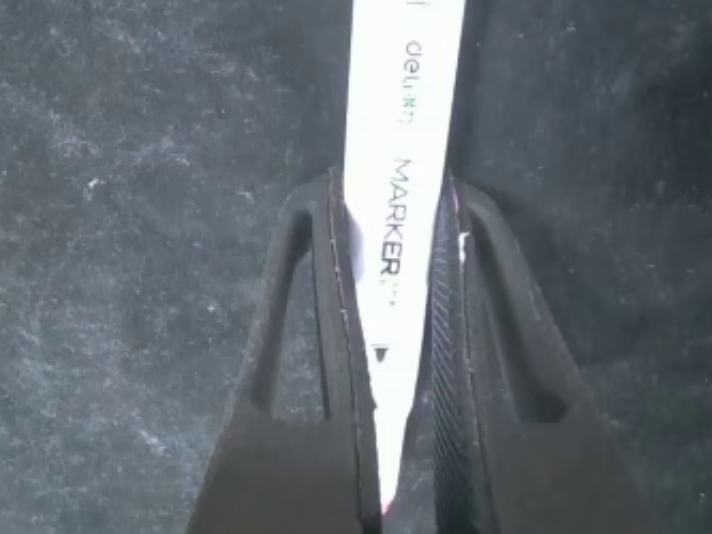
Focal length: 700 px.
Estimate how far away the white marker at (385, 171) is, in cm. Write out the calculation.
True size ≈ 1.5 cm
Edge pixels: (344, 169), (440, 175)
Size in pixels = √((440 - 344)² + (175 - 169)²) = 96 px
Depth = focal length × true size / size in pixels = 700 × 1.5 / 96 = 10.9 cm
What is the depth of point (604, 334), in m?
0.133
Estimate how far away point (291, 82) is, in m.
0.113
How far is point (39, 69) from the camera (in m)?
0.115
